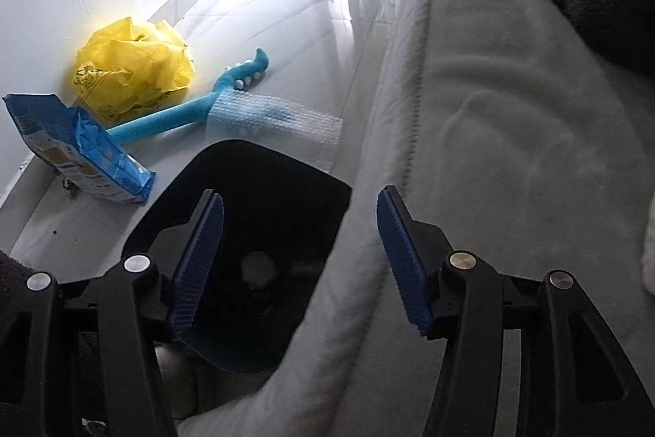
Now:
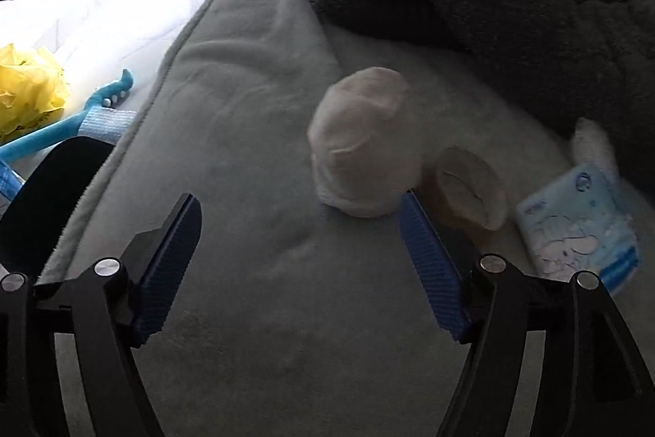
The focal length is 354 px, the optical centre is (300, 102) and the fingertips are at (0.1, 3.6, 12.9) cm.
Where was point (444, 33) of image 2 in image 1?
out of view
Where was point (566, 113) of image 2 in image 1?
out of view
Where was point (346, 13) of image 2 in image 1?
[610, 38]
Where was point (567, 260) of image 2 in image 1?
out of view
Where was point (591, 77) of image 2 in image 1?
out of view
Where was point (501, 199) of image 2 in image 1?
out of view
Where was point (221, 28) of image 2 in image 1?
[472, 37]
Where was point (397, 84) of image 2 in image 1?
out of view
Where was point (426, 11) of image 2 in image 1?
out of view
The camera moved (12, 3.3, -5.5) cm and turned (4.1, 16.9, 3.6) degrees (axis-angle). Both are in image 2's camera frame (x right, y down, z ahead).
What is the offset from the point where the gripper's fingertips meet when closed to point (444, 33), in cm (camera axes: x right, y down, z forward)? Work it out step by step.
Match in image 1: out of view, so can't triangulate
Estimated depth ≈ 28.4 cm
Right of the camera ≈ 12.5 cm
Down from the camera ≈ -6.0 cm
Offset = (right, down, depth) − fingertips = (12.5, -6.0, 28.4) − (0.1, 3.6, 12.9) = (12.4, -9.6, 15.5) cm
Would the fingertips close on that exact spot? no
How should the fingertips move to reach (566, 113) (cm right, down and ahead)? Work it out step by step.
Match in image 1: out of view, so can't triangulate
Estimated depth ≈ 20.1 cm
Right of the camera ≈ 19.2 cm
Down from the camera ≈ 0.8 cm
Offset = (right, down, depth) − fingertips = (19.2, 0.8, 20.1) − (0.1, 3.6, 12.9) = (19.1, -2.8, 7.2) cm
Would the fingertips close on that exact spot? no
